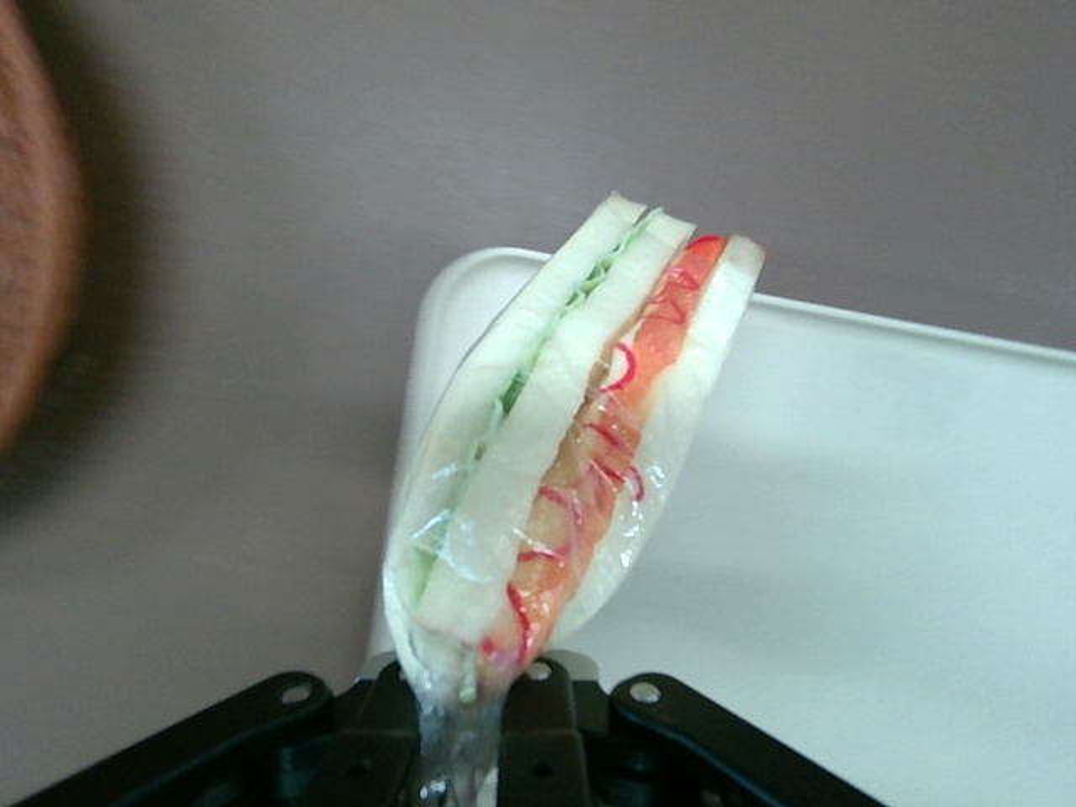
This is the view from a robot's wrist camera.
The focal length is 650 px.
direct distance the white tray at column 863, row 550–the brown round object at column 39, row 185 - 34.4 cm.
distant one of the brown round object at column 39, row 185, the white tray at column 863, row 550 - The white tray.
